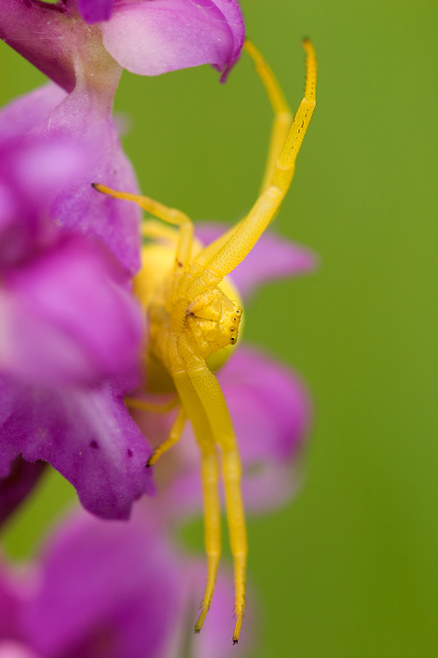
<question>How far away does the yellow crab spider at (214, 324) sit from the point where this was shot?
1: 9.3 cm
2: 3.1 cm
3: 5.4 cm</question>
<answer>3</answer>
<question>Determine whether the spot at pixel (100, 83) is located at a distance greater than 2 cm from the camera.
1: No
2: Yes</question>
<answer>2</answer>
<question>distance from camera to the spot at pixel (271, 432)?
1: 6.2 cm
2: 11.7 cm
3: 22.1 cm</question>
<answer>1</answer>
<question>camera to the spot at pixel (105, 92) distance pls
1: 9.3 cm
2: 17.9 cm
3: 4.8 cm</question>
<answer>3</answer>
<question>Where along the depth axis is the spot at pixel (208, 418), counting from the camera?
1: 2.6 cm
2: 5.5 cm</question>
<answer>2</answer>
